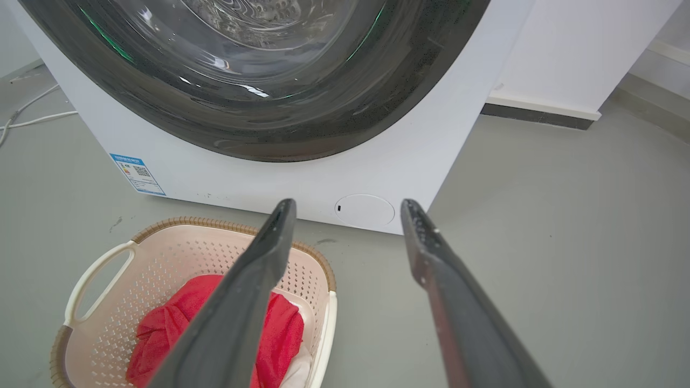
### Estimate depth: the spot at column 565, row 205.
68.5 cm.

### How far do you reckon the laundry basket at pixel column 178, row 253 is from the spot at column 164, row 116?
21.9 cm.

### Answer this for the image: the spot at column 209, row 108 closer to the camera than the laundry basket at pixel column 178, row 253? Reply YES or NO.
YES.

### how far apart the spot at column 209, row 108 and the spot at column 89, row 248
45.0 cm.

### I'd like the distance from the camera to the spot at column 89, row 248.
52.4 cm.

